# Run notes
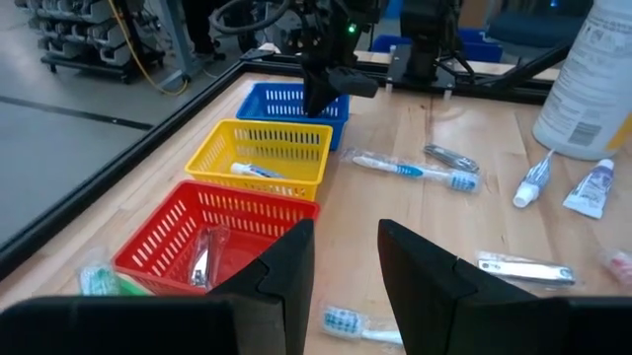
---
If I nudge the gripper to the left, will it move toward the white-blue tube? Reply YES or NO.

NO

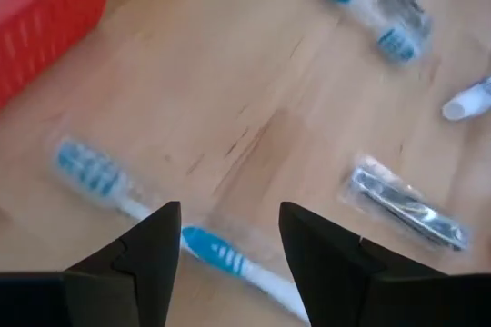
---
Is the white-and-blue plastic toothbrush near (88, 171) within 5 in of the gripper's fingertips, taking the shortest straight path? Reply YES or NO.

YES

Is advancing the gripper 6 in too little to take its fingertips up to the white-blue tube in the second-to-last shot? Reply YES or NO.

YES

